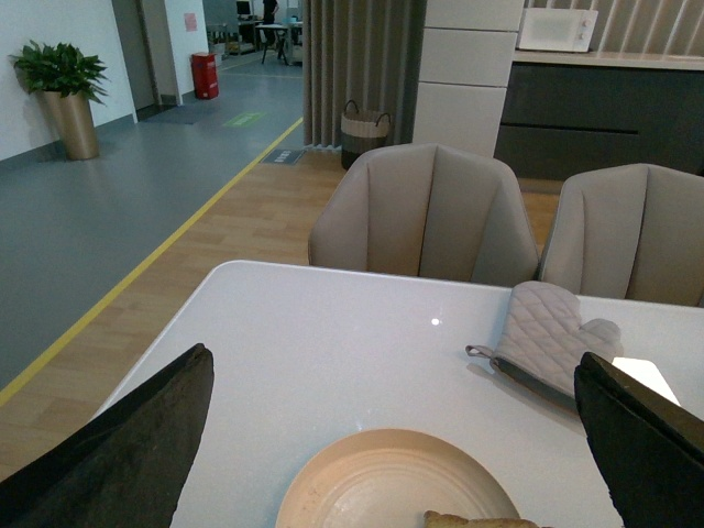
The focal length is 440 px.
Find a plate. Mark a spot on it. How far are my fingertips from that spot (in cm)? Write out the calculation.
Where the fingertips would meet: pixel (390, 362), depth ≈ 10.2 cm
Plate: pixel (374, 484), depth ≈ 45.3 cm
Forward = object depth - fingertip depth = 45.3 - 10.2 = 35.1 cm
Right of the fingertips ≈ 1.5 cm
Down from the fingertips ≈ 20.1 cm
Straight-line distance = √(forward² + right² + down²) = √(35.1² + 1.5² + 20.1²) = 40.5 cm
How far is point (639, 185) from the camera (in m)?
0.84
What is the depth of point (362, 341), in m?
0.65
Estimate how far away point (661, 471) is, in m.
0.07
